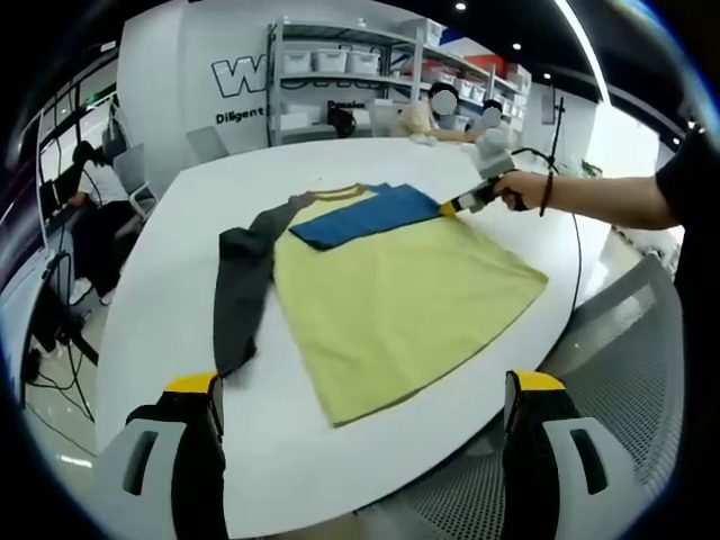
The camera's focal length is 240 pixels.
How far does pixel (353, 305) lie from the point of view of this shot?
About 25.7 cm
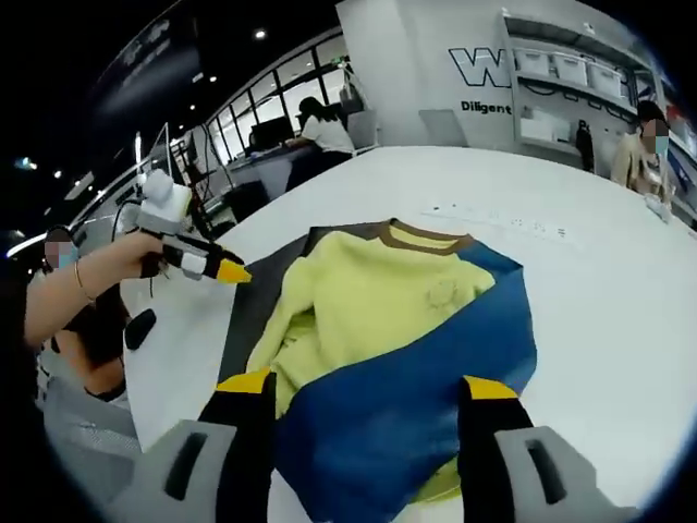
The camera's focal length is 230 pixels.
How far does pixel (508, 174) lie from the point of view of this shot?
About 47.0 cm
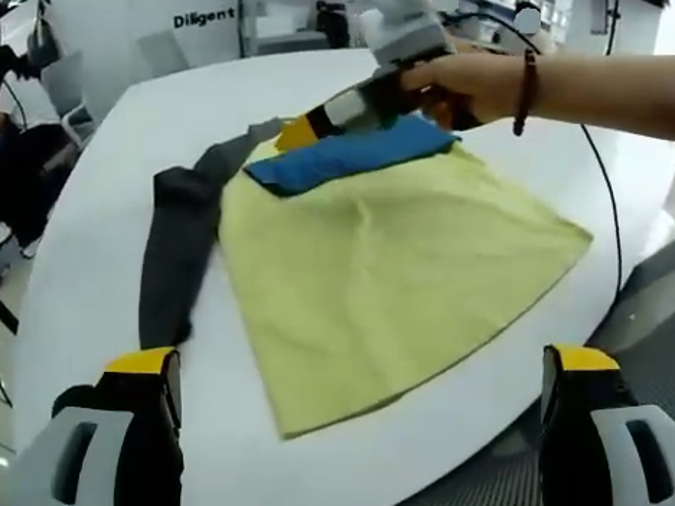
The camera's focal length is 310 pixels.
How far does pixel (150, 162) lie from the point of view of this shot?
About 38.2 cm
